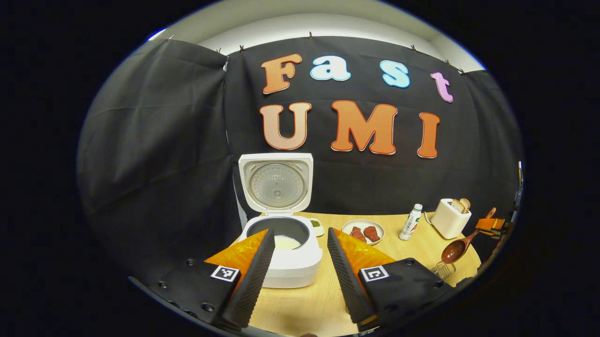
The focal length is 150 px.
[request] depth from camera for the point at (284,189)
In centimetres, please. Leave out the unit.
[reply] 51.0
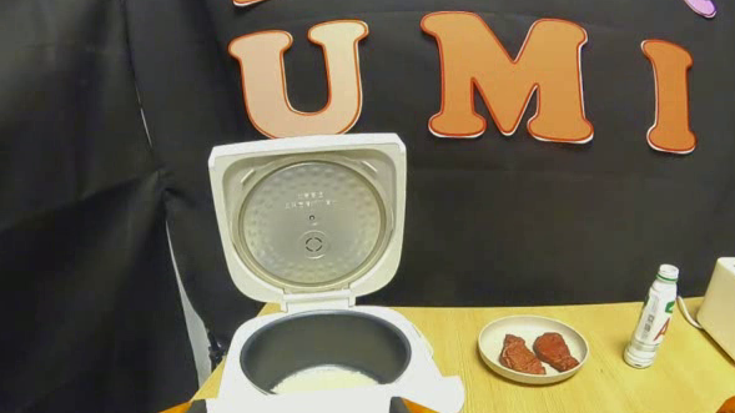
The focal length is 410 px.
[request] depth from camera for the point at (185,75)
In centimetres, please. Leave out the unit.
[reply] 88.1
